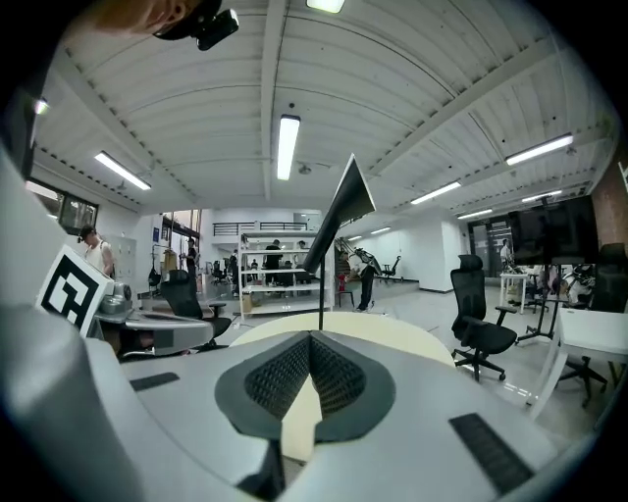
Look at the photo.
Question: 0.2m: is the lamp at (x=341, y=212) farther than that from the camera?
Answer: Yes

Question: Depth estimate for the spot at pixel (x=387, y=160), please. [meters]
Answer: 2.14

